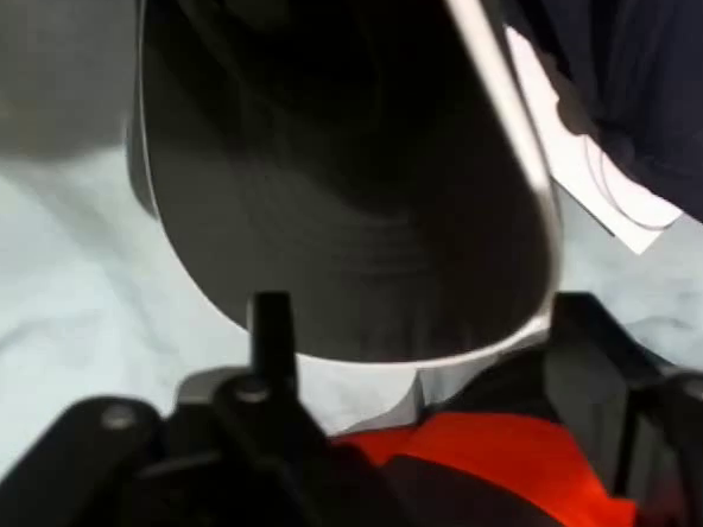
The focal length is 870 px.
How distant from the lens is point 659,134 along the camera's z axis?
28.7cm

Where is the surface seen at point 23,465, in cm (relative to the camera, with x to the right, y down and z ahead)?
(-4.0, 2.5, 10.3)

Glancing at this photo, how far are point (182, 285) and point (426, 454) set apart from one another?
0.116 m

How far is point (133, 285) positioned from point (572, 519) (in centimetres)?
17.2

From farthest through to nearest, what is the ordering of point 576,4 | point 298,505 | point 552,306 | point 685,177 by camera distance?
point 685,177, point 576,4, point 552,306, point 298,505

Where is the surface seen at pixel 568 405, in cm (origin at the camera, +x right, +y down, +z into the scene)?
(3.9, 2.6, 16.5)

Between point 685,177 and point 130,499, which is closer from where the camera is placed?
point 130,499

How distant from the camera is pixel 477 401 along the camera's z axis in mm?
354

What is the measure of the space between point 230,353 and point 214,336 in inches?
0.43

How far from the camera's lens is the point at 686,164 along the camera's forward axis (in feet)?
0.959

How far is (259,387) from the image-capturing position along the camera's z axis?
12.4 cm

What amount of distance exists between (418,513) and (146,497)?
0.236 m

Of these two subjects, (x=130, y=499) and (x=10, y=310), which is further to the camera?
(x=10, y=310)

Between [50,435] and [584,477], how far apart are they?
23.7 cm

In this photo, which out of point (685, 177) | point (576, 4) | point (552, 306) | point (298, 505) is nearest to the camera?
point (298, 505)

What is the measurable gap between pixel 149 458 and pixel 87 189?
0.195 metres

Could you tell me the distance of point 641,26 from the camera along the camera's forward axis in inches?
10.29

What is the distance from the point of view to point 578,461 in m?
0.312

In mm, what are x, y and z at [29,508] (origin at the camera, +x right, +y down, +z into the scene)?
(-36, 28, 95)

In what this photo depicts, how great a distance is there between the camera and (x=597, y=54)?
0.281 metres

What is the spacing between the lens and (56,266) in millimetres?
300

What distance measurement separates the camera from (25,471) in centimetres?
10.2

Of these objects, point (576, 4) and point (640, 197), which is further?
point (640, 197)
